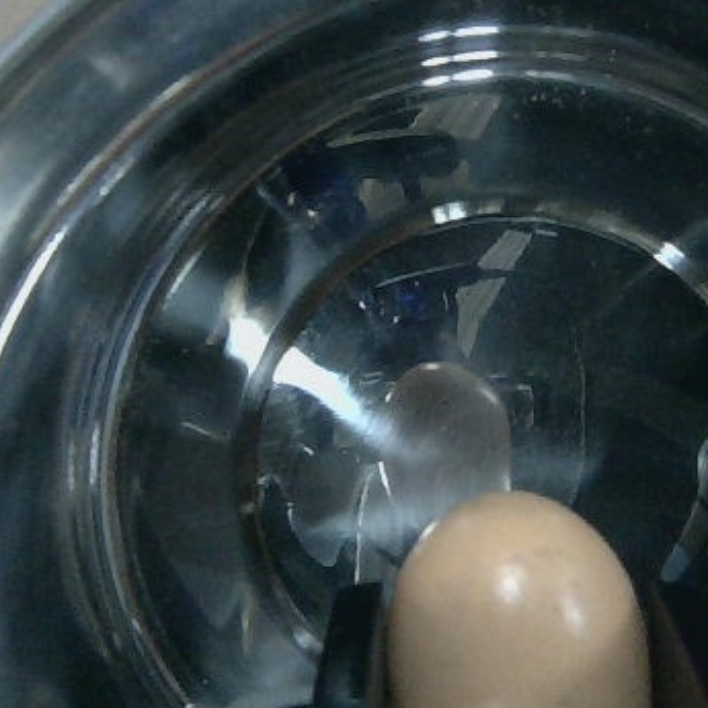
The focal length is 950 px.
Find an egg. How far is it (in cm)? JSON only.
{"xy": [514, 628], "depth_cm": 14.3}
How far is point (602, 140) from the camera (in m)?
0.221
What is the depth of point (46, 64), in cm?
13.7
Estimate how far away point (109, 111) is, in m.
0.151
